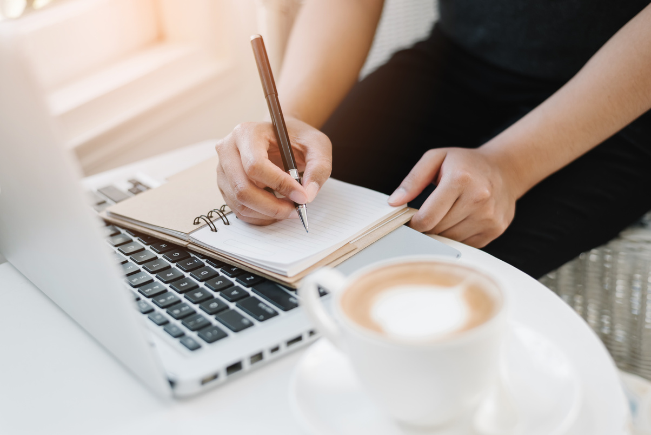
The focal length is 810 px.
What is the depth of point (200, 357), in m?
0.481
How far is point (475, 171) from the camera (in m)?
0.625
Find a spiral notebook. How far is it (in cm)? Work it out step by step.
Position in the image: (260, 245)
Endpoints: (107, 214), (404, 222)
Apparent size = √((404 - 107)² + (222 - 214)²) = 297 px
Physical size ≈ 22.1 cm
Distance from the camera = focal length × physical size / apparent size = 810 × 22.1 / 297 = 60.3 cm
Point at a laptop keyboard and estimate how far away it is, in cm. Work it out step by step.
Position in the image: (194, 291)
Endpoints: (112, 258), (288, 310)
Apparent size = √((288 - 112)² + (310 - 258)²) = 184 px
Physical size ≈ 12.2 cm
Distance from the camera = focal length × physical size / apparent size = 810 × 12.2 / 184 = 53.7 cm
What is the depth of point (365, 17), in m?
0.873
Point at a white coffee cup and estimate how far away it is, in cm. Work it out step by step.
Position in the image: (418, 352)
Endpoints: (305, 280), (496, 374)
Apparent size = √((496 - 305)² + (374 - 280)²) = 213 px
Physical size ≈ 10.9 cm
Distance from the camera = focal length × physical size / apparent size = 810 × 10.9 / 213 = 41.5 cm
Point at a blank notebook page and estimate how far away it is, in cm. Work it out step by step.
Position in the image: (290, 235)
Endpoints: (197, 243), (404, 205)
Apparent size = √((404 - 197)² + (243 - 205)²) = 210 px
Physical size ≈ 15.4 cm
Distance from the camera = focal length × physical size / apparent size = 810 × 15.4 / 210 = 59.4 cm
